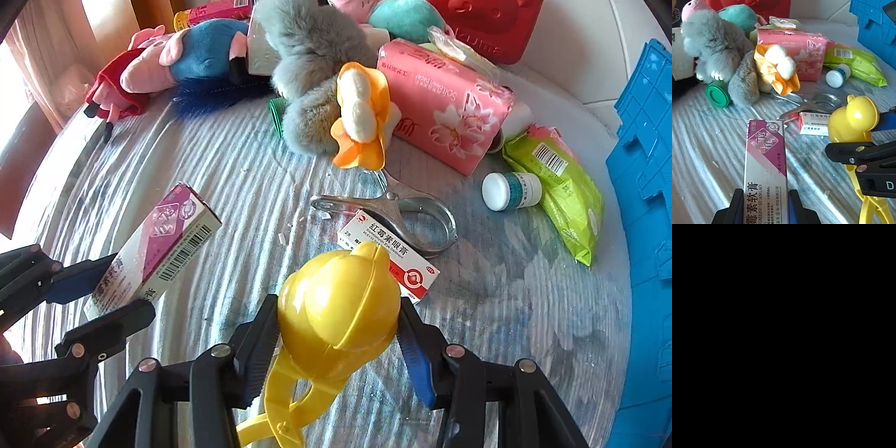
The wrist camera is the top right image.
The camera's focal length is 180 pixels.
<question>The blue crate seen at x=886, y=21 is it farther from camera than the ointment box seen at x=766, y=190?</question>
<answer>yes</answer>
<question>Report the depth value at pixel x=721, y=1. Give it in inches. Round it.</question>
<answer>approx. 18 in</answer>
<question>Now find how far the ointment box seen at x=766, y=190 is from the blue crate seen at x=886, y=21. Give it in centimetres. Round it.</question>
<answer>approx. 55 cm</answer>
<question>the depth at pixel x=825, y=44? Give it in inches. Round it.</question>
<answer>approx. 12 in</answer>
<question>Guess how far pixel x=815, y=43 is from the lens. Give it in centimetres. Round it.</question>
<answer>approx. 29 cm</answer>
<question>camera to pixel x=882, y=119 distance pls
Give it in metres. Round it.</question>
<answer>approx. 0.17 m</answer>
